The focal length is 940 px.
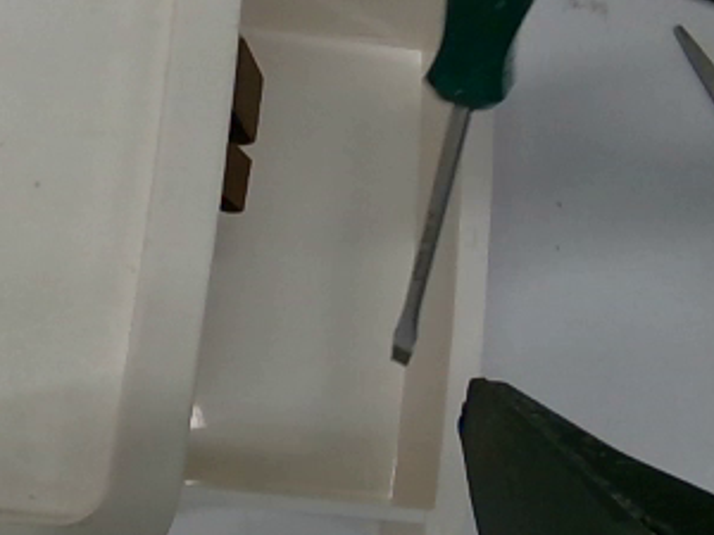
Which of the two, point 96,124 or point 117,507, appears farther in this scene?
point 96,124

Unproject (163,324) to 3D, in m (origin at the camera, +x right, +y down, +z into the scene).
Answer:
(-0.042, 0.012, 0.198)

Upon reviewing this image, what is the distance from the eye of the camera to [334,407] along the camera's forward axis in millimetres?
453

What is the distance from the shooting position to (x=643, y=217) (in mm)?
508

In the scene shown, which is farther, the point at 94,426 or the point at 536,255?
the point at 536,255

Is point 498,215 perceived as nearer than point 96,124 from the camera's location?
No

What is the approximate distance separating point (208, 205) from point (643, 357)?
34.1 centimetres

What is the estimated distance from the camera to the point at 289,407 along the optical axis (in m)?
0.448

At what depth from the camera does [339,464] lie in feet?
1.469

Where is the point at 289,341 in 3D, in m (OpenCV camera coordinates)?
(-0.034, 0.036, 0.455)

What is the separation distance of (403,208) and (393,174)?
1.8 centimetres

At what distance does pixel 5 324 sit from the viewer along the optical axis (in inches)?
7.90

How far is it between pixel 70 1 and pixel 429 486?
25.3 cm

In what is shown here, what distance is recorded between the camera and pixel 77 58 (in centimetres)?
21.6

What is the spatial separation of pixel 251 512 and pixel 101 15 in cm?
27.8

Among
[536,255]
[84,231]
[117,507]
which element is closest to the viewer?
[117,507]

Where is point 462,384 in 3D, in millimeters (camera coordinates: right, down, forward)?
(43, 49, 397)

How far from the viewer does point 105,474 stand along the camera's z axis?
0.628ft

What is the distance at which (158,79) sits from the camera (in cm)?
21.9

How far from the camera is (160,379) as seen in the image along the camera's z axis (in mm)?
196

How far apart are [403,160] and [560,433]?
0.377 metres

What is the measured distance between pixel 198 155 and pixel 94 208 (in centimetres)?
2.7

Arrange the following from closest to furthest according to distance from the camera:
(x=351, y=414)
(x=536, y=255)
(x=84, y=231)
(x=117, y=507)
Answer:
(x=117, y=507)
(x=84, y=231)
(x=351, y=414)
(x=536, y=255)
